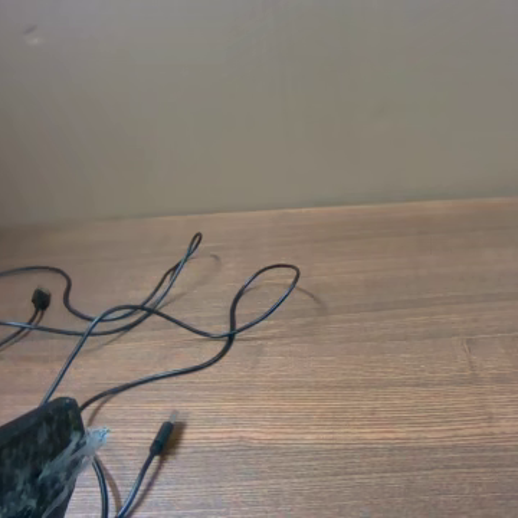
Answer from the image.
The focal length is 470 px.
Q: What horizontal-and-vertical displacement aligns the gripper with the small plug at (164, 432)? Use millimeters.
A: The offset is 100 mm to the left and 168 mm down.
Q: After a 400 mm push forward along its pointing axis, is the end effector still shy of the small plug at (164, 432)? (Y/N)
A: N
